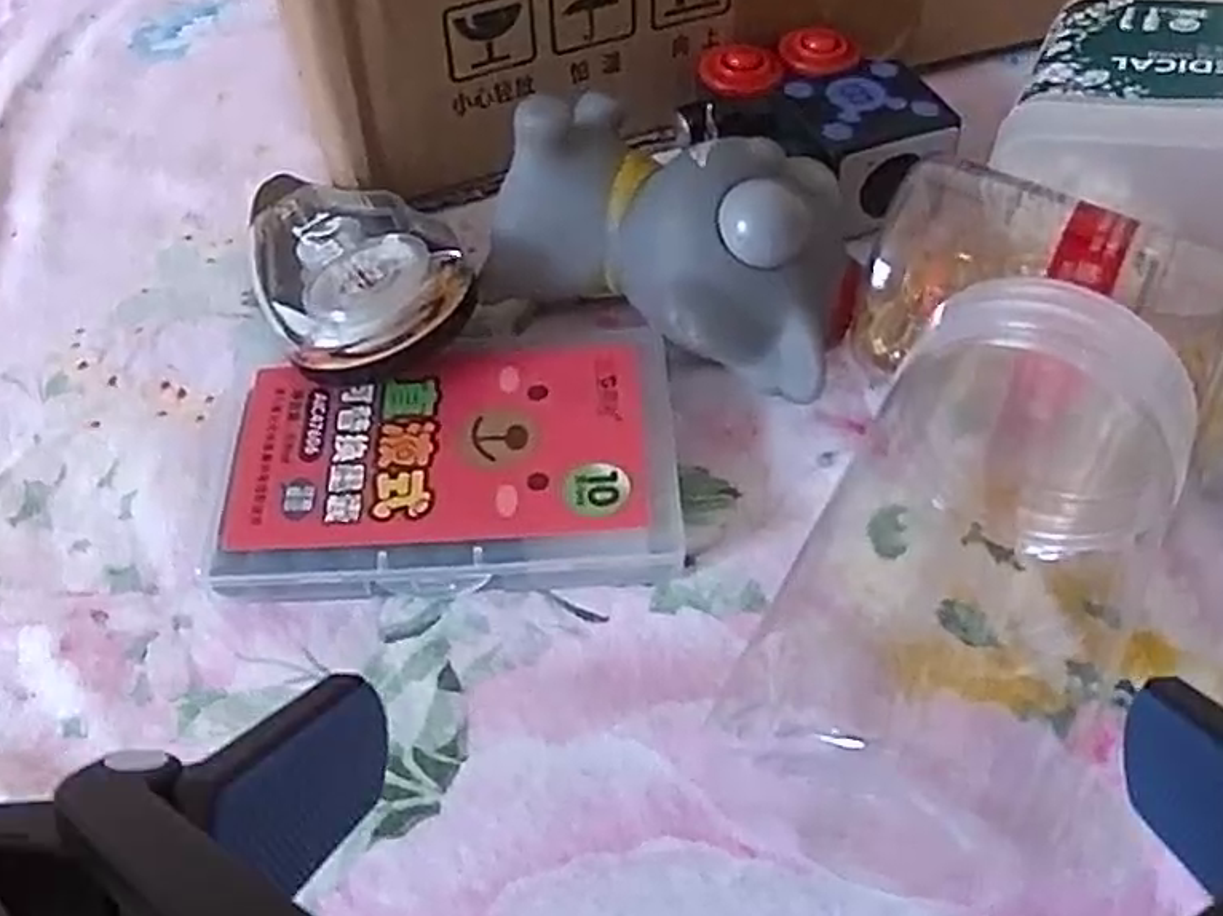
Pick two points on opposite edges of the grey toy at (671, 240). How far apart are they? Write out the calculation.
Physical span ≈ 6.8 cm
Opposite edges: (500, 194), (840, 286)
Span in the image = √((840 - 500)² + (286 - 194)²) = 352 px
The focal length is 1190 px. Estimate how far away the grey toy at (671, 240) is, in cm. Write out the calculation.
Depth = focal length · physical span / span in the image = 1190 · 6.8 / 352 = 23.0 cm
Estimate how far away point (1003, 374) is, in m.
0.18
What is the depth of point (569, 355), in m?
0.23
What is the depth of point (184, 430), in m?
0.23
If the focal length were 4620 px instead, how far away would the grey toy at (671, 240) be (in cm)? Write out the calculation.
Depth = focal length · physical span / span in the image = 4620 · 6.8 / 352 = 89.2 cm
